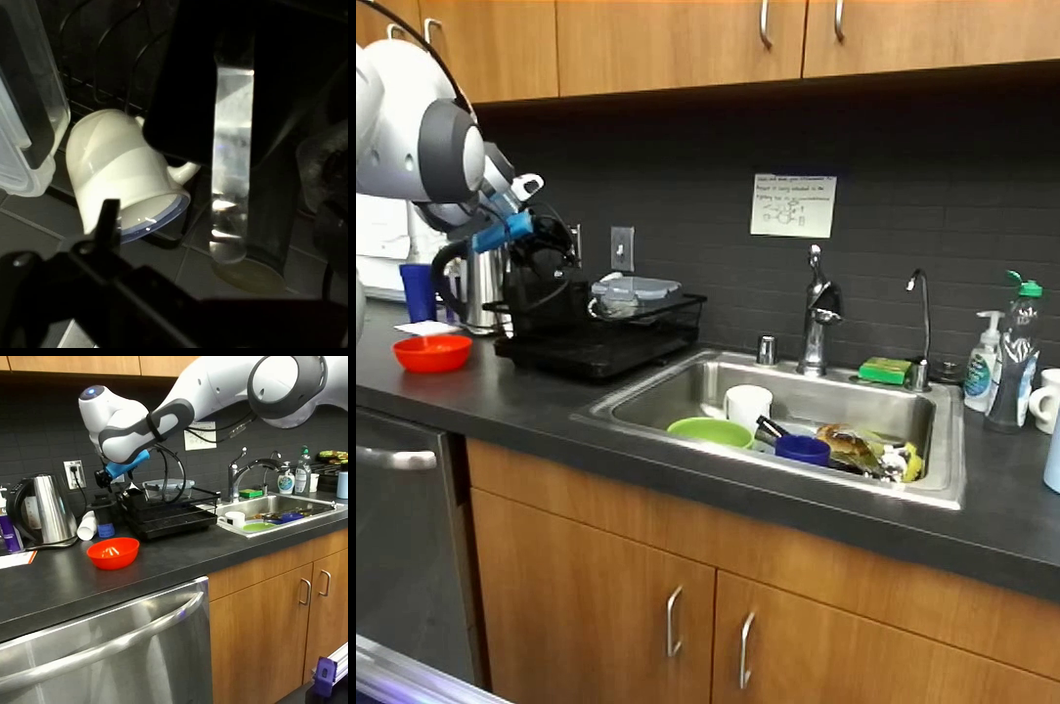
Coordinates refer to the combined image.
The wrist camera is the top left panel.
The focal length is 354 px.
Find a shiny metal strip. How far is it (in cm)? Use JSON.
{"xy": [232, 160], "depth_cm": 15.4}
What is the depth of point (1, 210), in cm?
36.5
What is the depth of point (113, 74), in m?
0.302
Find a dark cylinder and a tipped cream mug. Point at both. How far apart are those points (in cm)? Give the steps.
Dark cylinder: pixel (268, 232), depth: about 28.2 cm
Tipped cream mug: pixel (114, 160), depth: about 26.6 cm
Gap in the image plane: about 13.3 cm
Depth gap = 28.2 - 26.6 = 1.6 cm
Straight-line distance = sqrt(gap in the image plane^2 + depth gap^2) = sqrt(13.3^2 + 1.6^2) = 13.4 cm
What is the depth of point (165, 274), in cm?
35.3
